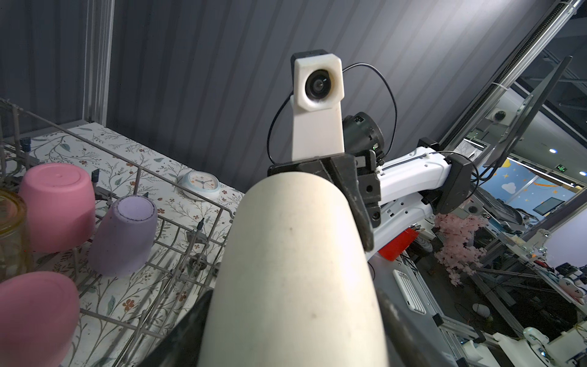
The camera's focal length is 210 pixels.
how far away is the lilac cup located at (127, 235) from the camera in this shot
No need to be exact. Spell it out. twenty-eight centimetres
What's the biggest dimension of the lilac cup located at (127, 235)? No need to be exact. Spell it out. twelve centimetres
